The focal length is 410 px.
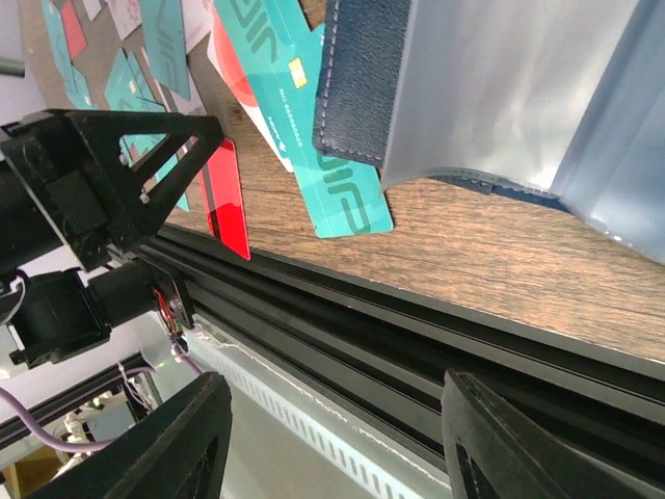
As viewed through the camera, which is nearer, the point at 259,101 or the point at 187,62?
the point at 259,101

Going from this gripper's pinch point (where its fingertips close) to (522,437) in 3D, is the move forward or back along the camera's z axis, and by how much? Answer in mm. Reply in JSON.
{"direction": "back", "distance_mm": 32}

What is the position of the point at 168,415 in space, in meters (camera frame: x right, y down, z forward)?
(-0.028, 0.029, 0.070)

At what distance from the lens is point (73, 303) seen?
40.8 cm

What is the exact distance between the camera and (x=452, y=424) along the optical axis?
0.093 meters

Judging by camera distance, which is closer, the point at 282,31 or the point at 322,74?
the point at 322,74

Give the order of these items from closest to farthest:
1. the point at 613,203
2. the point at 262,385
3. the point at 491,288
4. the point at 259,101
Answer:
the point at 613,203 → the point at 491,288 → the point at 259,101 → the point at 262,385

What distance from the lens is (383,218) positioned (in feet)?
0.566

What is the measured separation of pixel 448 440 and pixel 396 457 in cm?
16.0

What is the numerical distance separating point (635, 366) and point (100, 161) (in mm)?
220

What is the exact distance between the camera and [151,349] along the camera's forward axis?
71.1 cm

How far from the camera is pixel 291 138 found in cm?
19.8

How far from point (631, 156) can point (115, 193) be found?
0.196m

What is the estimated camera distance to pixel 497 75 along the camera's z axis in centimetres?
10.6

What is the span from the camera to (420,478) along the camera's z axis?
22.5 cm

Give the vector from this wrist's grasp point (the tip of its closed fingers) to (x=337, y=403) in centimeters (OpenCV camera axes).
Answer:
(0.3, 6.7, 17.1)

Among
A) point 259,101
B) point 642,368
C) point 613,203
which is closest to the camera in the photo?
point 613,203

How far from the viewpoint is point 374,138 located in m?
0.124

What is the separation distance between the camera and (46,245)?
0.199 m

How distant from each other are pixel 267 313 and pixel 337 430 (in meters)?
0.095

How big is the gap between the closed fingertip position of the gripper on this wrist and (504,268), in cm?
8.0

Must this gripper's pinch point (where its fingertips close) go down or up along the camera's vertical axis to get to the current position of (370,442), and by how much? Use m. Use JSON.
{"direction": "down", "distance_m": 0.085}

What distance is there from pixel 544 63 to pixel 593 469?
0.092 meters

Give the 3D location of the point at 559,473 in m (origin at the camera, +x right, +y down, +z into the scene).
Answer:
(0.031, 0.030, 0.054)

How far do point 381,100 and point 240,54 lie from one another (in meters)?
0.115

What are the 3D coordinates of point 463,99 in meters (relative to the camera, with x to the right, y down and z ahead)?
(0.035, -0.039, 0.106)

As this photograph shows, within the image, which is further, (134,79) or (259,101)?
(134,79)
